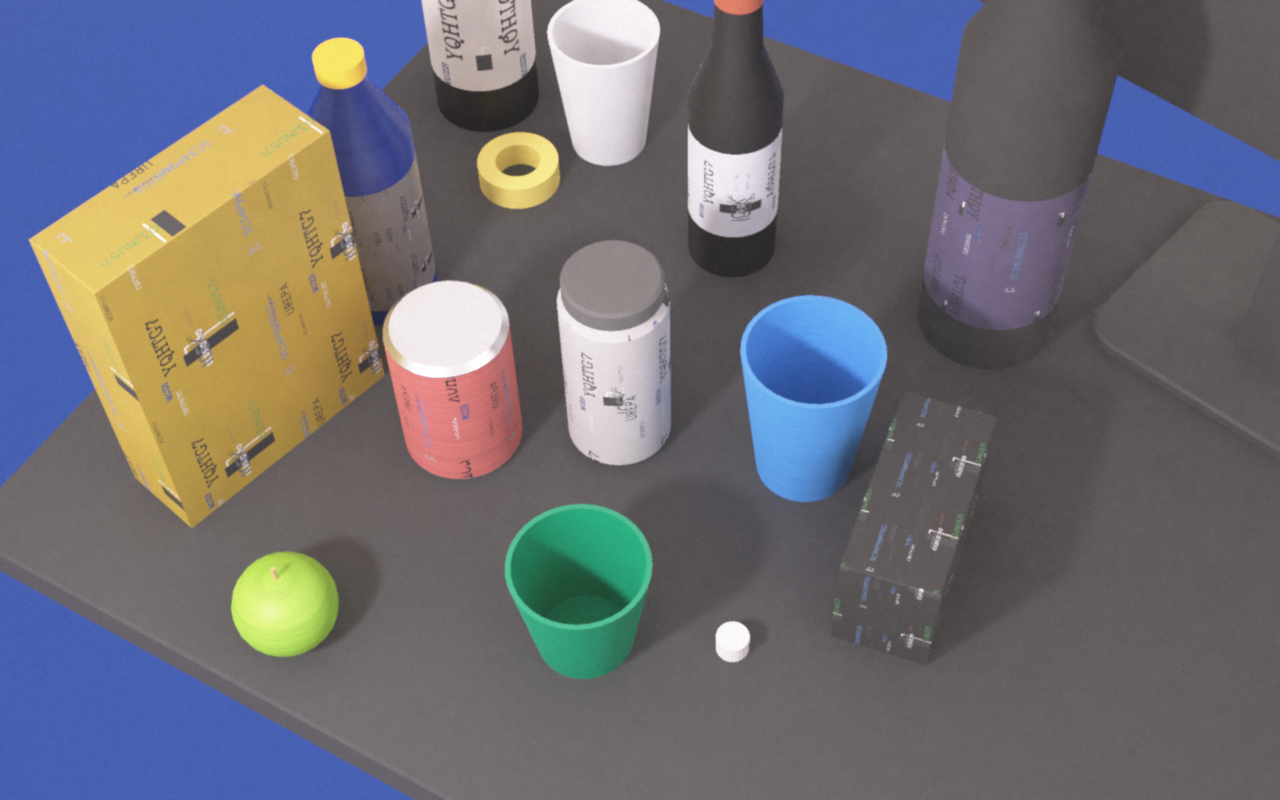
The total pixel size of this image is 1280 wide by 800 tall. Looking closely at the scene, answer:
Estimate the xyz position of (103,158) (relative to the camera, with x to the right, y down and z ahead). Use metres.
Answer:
(-0.790, -0.356, 2.517)

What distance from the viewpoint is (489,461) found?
3.454 ft

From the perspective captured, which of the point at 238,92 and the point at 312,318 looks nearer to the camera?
the point at 312,318

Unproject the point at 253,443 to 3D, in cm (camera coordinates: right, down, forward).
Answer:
(-23.7, 2.7, 104.6)

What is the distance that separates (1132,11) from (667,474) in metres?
0.398

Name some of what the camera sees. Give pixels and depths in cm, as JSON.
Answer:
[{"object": "bottle", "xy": [374, 176], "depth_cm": 103.6}, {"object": "cup", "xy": [810, 371], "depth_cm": 104.4}]

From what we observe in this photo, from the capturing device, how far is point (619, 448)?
1047 millimetres

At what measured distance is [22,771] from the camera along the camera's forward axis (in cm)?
191.8

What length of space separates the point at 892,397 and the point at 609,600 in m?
0.235

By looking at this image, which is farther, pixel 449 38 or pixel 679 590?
pixel 449 38

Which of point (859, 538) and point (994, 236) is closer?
point (859, 538)

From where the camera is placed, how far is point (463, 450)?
40.76 inches

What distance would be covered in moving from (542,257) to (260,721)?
97.3cm

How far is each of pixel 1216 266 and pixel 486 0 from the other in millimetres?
523

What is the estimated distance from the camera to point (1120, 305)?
1125mm

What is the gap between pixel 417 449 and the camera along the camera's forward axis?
3.447 feet

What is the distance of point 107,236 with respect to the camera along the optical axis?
0.897m

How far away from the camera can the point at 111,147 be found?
99.63 inches
